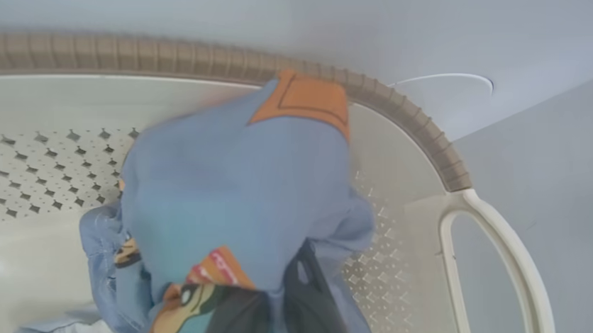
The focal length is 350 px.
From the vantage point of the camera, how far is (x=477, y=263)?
0.32 meters

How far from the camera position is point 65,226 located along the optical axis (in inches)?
7.86

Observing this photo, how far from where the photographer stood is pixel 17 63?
0.301 ft

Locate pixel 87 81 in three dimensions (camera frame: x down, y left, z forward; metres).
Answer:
(-0.026, 0.063, 0.103)

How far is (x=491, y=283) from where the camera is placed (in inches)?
12.57

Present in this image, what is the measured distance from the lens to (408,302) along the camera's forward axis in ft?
0.54

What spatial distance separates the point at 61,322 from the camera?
191 millimetres

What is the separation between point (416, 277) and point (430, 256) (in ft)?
0.05

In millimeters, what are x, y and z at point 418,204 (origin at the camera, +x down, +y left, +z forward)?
(17, -55, 156)

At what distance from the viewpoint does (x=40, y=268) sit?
19.3 centimetres

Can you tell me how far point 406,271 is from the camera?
0.539 ft

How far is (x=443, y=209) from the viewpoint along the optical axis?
0.483ft

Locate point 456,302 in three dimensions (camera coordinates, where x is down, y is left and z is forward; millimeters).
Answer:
(60, -71, 152)
